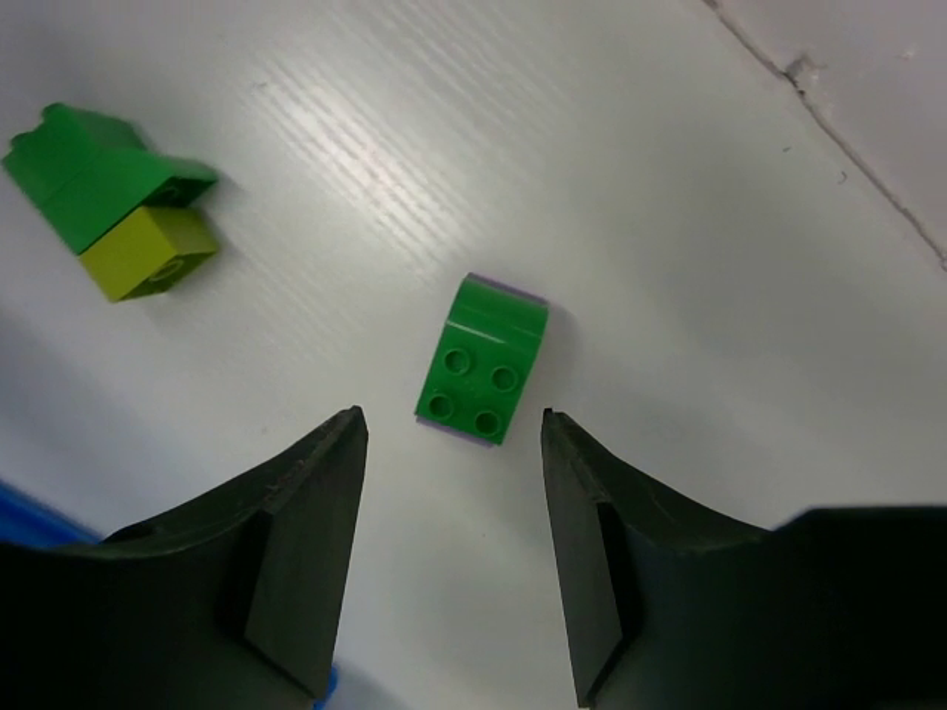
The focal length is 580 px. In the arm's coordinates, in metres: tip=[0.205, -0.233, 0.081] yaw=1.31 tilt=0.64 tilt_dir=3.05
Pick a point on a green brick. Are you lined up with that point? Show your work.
Green brick: pixel (491, 339)
Spot straight below the gripper: (474, 381)
Gap right in the image ≈ 0.006 m
Gap up in the image ≈ 0.014 m
Image right, in the arm's axes = (cos(yaw), sin(yaw)) = (cos(1.31), sin(1.31)) = (0.258, 0.966)
Image up, in the arm's axes = (-sin(yaw), cos(yaw)) = (-0.966, 0.258)
Move = gap right × image right + gap up × image up = 0.006 × (0.258, 0.966) + 0.014 × (-0.966, 0.258) = (-0.012, 0.009) m
Target = tip + move = (0.205, -0.233) + (-0.012, 0.009) = (0.193, -0.224) m
Distance to move = √((-0.012)² + 0.009²) = 0.015 m
Lined up (within 0.02 m)? 0.015 < 0.02, so yes
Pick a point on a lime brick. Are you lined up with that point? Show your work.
Lime brick: pixel (156, 244)
Spot straight below the gripper: (474, 381)
Gap right in the image ≈ -0.109 m
Gap up in the image ≈ 0.045 m
Image right, in the arm's axes = (cos(yaw), sin(yaw)) = (cos(1.31), sin(1.31)) = (0.258, 0.966)
Image up, in the arm's axes = (-sin(yaw), cos(yaw)) = (-0.966, 0.258)
Move = gap right × image right + gap up × image up = -0.109 × (0.258, 0.966) + 0.045 × (-0.966, 0.258) = (-0.072, -0.094) m
Target = tip + move = (0.205, -0.233) + (-0.072, -0.094) = (0.133, -0.327) m
Distance to move = √((-0.072)² + (-0.094)²) = 0.118 m
Lined up (within 0.02 m)? 0.118 ≥ 0.02, so no
